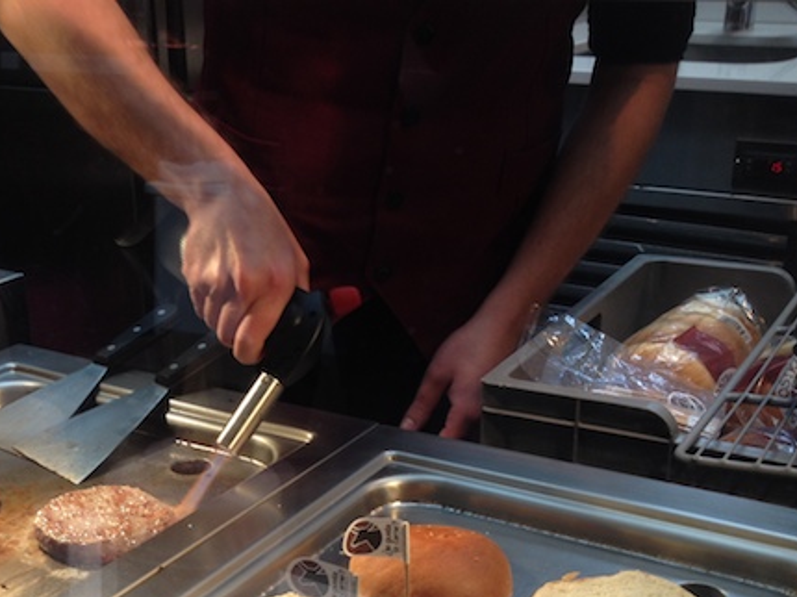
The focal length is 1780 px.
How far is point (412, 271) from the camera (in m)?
1.452
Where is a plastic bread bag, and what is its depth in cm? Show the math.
Location: (607, 369)
Edges: (534, 340), (705, 408)
Span in pixels = sqrt((705 - 534)**2 + (408 - 340)**2) = 184 px
Physical span ~ 13.3 cm
Depth = focal length * physical span / span in pixels = 1780 * 13.3 / 184 = 128.7 cm
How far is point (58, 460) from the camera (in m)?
1.289
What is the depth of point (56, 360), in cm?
138.1
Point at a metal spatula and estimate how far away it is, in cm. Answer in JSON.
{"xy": [67, 388], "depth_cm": 133.8}
